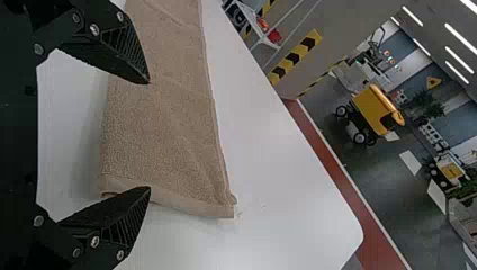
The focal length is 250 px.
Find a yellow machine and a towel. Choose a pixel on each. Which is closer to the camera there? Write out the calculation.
Yellow machine: pixel (371, 113), depth ≈ 369.2 cm
Towel: pixel (161, 150), depth ≈ 29.0 cm
Comparison: 29.0 < 369.2
Closer to the camera: towel
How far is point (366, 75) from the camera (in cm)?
621.4
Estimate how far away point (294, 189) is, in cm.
43.4
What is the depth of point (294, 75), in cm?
256.8
